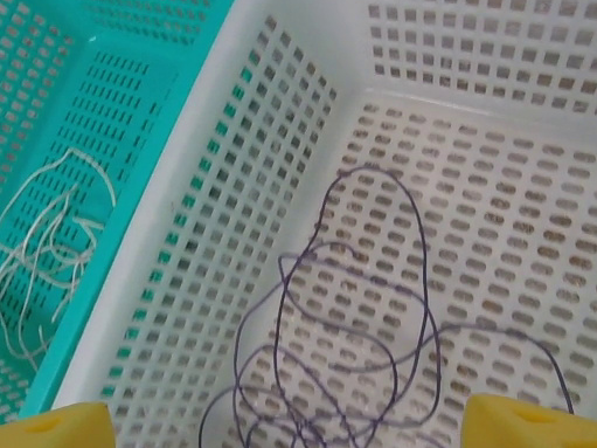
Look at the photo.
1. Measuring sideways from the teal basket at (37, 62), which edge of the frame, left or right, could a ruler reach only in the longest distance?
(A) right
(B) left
A
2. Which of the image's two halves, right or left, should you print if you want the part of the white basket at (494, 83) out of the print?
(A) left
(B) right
A
